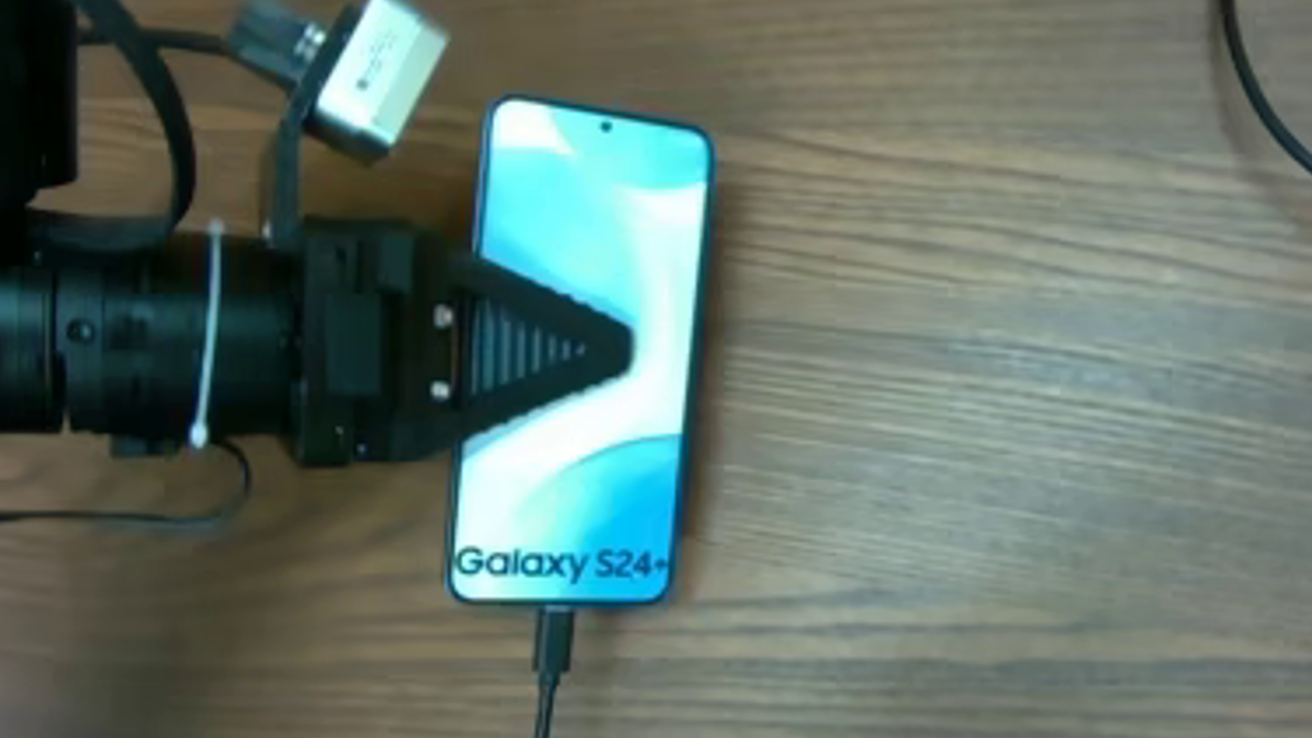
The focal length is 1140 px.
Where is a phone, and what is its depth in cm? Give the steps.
Location: (596, 176)
Endpoints: (560, 604), (602, 113)
Apparent span = sqrt((602 - 560)^2 + (604 - 113)^2) = 493 px
True span ≈ 15.9 cm
Distance from the camera = focal length * true span / apparent span = 1140 * 15.9 / 493 = 36.8 cm
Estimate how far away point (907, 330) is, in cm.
40.6
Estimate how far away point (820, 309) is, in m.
0.41
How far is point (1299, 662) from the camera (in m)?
0.37
